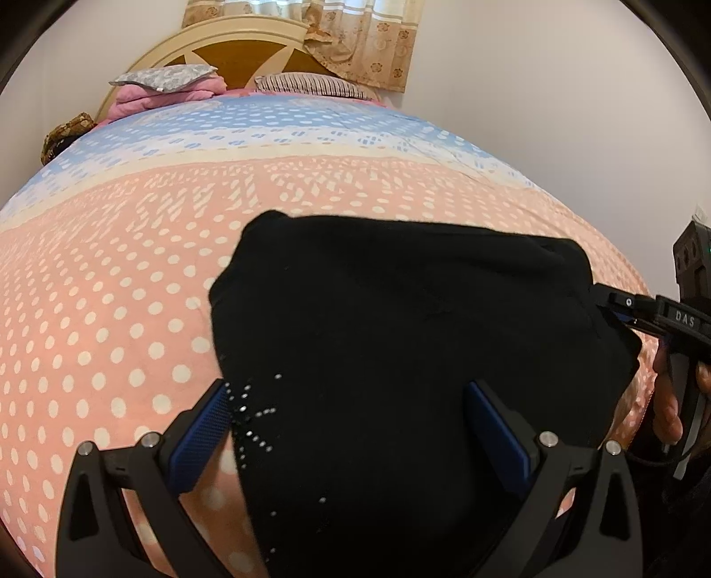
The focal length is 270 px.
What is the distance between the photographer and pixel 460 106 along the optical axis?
1148 mm

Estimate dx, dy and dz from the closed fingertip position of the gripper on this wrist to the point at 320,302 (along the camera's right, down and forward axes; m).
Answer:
(-0.013, -0.035, 0.003)

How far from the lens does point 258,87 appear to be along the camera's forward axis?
3.219ft

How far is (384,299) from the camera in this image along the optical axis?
0.454 feet

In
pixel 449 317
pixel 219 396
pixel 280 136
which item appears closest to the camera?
pixel 219 396

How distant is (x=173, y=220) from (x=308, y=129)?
0.291 m

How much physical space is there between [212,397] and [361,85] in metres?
1.721

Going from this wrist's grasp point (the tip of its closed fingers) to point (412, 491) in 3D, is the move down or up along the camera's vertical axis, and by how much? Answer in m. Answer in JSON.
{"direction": "down", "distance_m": 0.037}

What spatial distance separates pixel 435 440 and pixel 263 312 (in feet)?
0.316

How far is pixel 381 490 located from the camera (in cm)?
8.5

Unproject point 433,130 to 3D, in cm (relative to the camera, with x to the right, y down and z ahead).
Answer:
(25.1, -50.7, 65.8)

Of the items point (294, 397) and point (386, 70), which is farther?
point (386, 70)

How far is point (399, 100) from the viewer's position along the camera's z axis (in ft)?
4.549

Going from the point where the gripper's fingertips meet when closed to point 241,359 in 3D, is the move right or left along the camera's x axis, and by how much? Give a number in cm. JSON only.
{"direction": "left", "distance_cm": 4.6}

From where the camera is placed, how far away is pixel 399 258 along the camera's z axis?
15.0cm

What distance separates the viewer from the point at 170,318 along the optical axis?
0.430 ft

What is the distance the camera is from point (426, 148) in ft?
1.364

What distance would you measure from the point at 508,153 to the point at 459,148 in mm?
831

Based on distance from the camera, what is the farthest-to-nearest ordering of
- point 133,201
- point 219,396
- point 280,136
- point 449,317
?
point 280,136 → point 133,201 → point 449,317 → point 219,396

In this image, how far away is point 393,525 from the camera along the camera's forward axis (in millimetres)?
75

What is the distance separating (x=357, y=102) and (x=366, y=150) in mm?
836

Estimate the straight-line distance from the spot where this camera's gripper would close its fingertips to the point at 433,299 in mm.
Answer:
60

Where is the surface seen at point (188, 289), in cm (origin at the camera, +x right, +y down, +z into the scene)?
(-9.8, -0.9, 14.7)

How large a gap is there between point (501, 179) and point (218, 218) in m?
0.449

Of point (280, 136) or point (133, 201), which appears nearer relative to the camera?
point (133, 201)

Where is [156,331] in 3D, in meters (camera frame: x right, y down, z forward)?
(-0.106, 0.016, 0.124)

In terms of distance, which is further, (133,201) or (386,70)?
(386,70)
